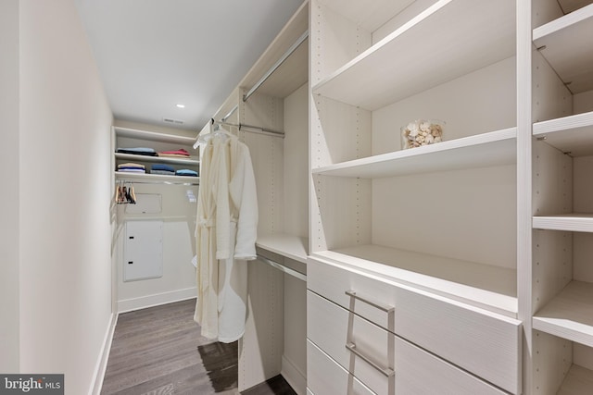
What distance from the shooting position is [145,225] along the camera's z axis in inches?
133

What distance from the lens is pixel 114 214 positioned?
3.02 metres

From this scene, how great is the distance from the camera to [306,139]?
1.77 m

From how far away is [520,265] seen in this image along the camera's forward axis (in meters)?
0.50

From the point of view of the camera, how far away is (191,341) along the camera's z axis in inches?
97.4

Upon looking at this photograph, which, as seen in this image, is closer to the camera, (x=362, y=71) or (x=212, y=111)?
(x=362, y=71)

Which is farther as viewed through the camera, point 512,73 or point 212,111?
point 212,111

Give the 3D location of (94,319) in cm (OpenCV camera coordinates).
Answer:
(-155, 94, 185)

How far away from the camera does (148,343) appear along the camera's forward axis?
2457mm

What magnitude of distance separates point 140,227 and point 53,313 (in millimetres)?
2558

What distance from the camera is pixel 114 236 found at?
307 cm

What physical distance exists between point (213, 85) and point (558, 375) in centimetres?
276

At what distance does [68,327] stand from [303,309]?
1.35m

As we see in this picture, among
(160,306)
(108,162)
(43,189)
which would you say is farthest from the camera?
(160,306)

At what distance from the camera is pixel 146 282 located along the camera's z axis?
3.36m

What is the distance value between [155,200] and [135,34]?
2.32 m

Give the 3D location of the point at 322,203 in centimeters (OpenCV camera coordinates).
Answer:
(12, 3, 111)

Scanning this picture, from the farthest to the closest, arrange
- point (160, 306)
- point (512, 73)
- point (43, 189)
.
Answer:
point (160, 306), point (43, 189), point (512, 73)

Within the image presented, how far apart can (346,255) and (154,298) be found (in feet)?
11.3

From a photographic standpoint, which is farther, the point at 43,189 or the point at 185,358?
the point at 185,358

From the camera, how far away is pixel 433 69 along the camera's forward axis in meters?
0.90

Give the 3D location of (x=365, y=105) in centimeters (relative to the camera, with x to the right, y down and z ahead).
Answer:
(35, -46, 122)

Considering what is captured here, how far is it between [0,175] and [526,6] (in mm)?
1431
